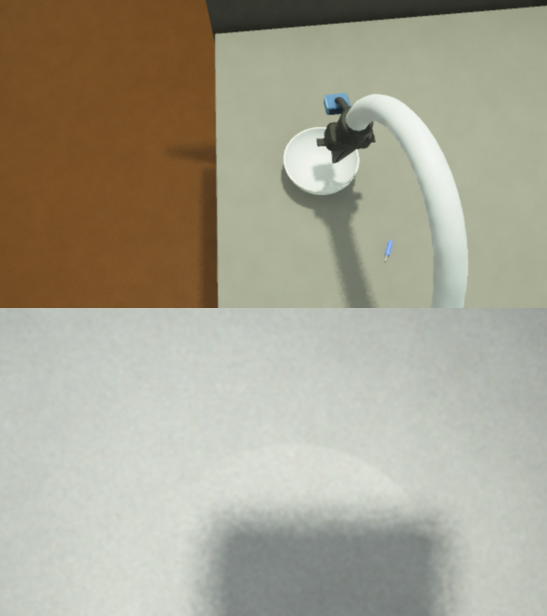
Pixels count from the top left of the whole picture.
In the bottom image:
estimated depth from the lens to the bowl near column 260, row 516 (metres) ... 0.209
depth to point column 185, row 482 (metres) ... 0.212
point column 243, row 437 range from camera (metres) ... 0.210
